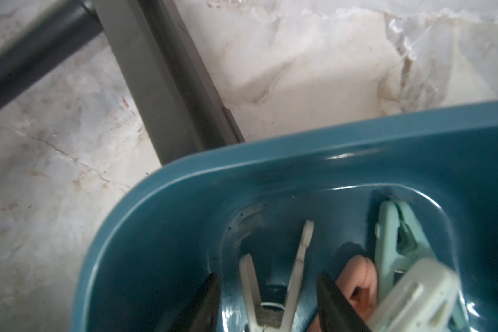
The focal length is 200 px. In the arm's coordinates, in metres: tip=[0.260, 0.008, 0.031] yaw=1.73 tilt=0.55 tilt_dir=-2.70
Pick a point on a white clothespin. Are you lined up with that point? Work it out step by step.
White clothespin: at (292, 292)
Where the gripper would land: (274, 271)
Gap right in the image ≈ 0.010 m
Gap up in the image ≈ -0.007 m
Image right, in the arm's axes = (cos(yaw), sin(yaw)) = (cos(1.73), sin(1.73)) = (-0.159, 0.987)
Image up, in the arm's axes = (-sin(yaw), cos(yaw)) = (-0.987, -0.159)
Move = gap right × image right + gap up × image up = 0.010 × (-0.159, 0.987) + (-0.007) × (-0.987, -0.159) = (0.005, 0.011) m
Target = tip + move = (0.260, 0.008) + (0.005, 0.011) = (0.265, 0.019) m
Distance to move = √(0.005² + 0.011²) = 0.012 m
Lined up (within 0.02 m)? 0.012 < 0.02, so yes
